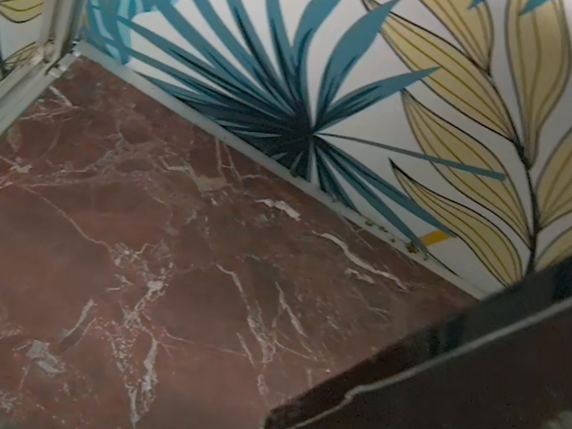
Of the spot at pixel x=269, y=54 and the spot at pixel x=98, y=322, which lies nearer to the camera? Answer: That would be the spot at pixel x=98, y=322.
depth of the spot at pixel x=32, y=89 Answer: 57 centimetres or so.
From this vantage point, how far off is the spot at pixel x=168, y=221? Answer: Depth: 56 centimetres.
